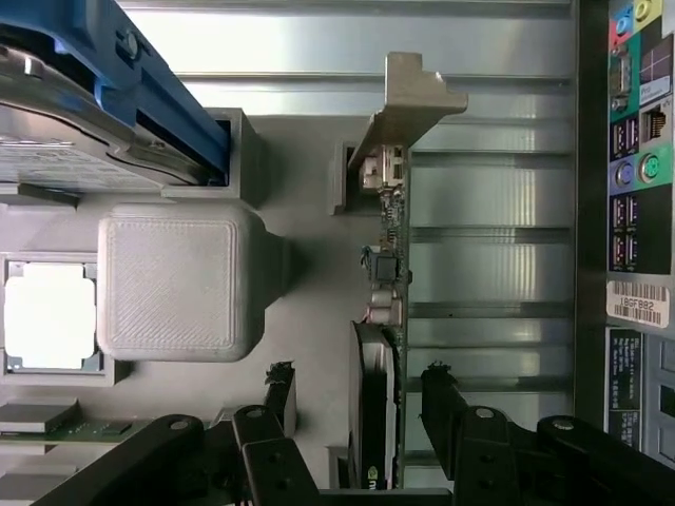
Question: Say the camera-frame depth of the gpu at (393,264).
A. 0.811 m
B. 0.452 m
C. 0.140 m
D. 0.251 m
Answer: C.

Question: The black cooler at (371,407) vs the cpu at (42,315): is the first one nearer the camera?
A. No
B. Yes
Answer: B.

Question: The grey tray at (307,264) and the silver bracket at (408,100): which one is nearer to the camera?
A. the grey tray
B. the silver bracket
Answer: B.

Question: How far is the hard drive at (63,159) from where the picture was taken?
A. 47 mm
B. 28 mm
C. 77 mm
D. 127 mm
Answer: D.

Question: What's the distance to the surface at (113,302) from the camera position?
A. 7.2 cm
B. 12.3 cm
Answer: A.

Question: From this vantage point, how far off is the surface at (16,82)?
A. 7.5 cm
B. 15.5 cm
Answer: A.

